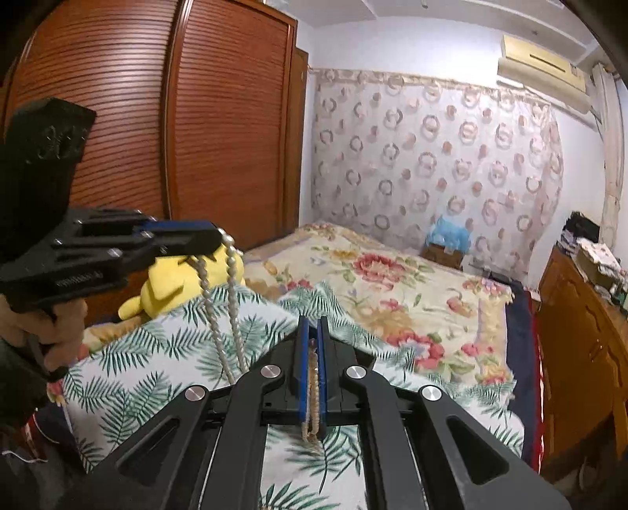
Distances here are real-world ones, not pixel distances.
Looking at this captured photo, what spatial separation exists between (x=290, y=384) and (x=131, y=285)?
100.6 cm

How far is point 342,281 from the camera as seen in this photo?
1.10 m

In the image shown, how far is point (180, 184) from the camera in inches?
33.01

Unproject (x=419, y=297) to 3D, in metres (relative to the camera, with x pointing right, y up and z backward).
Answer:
(0.483, -0.148, -1.023)

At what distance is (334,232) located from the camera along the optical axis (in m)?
1.51

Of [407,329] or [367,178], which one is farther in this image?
[367,178]

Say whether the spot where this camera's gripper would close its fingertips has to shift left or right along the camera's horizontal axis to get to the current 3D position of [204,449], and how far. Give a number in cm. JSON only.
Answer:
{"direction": "left", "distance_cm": 3.3}

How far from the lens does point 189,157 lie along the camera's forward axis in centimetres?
82.8

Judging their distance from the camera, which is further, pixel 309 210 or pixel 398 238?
pixel 309 210

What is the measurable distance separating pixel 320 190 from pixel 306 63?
1.34 metres

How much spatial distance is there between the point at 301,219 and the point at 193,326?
219.1 centimetres

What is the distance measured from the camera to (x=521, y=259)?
1.44 metres

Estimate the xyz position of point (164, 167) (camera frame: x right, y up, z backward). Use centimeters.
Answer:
(-58.3, 38.0, -76.2)

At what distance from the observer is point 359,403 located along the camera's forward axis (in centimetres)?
6.9

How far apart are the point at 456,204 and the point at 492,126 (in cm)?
76.0

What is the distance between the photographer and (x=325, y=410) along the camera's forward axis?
0.07 m

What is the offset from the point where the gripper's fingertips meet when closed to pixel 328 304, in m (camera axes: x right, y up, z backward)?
(0.049, -0.095, -0.671)

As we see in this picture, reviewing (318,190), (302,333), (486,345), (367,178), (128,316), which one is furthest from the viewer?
(318,190)

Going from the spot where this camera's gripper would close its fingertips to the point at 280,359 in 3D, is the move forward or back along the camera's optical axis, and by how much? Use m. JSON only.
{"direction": "back", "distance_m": 0.041}

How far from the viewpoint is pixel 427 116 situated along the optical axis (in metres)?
1.52

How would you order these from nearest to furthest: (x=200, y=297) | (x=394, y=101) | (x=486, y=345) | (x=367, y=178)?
(x=200, y=297)
(x=486, y=345)
(x=394, y=101)
(x=367, y=178)

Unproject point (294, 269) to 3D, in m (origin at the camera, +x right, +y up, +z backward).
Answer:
(-0.085, -0.023, -1.130)

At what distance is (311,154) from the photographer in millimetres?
2225

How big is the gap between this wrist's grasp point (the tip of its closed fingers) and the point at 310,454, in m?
0.22

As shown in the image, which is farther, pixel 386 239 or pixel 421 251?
pixel 386 239

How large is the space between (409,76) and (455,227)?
1.34 m

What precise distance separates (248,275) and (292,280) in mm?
195
